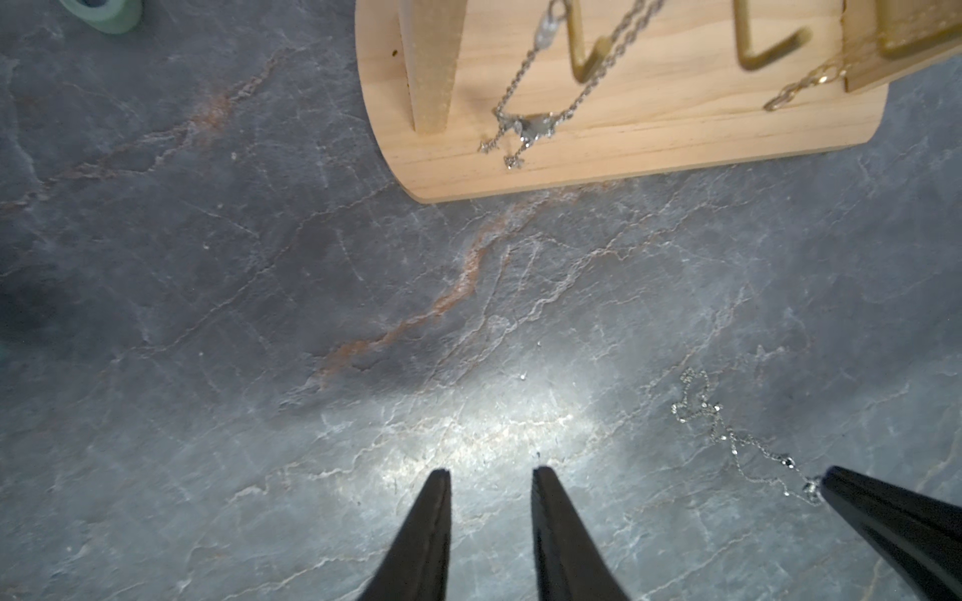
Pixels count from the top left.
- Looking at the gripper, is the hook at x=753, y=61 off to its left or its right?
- Right!
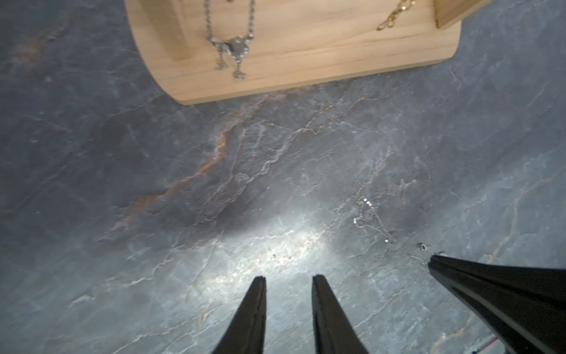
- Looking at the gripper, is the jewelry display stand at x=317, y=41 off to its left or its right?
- Right!
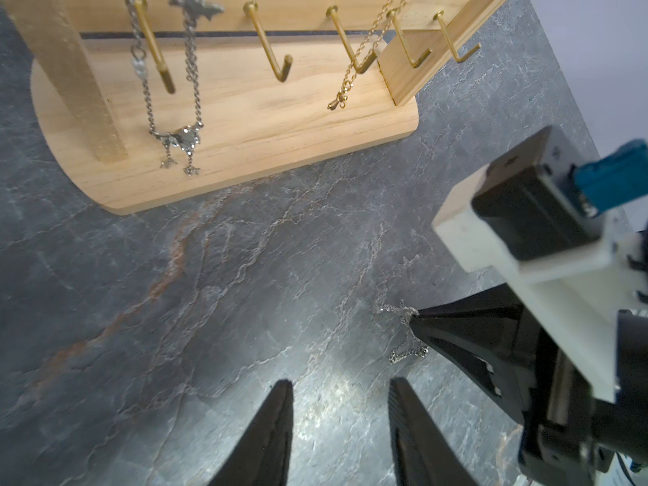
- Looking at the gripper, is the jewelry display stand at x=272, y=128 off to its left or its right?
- Left!
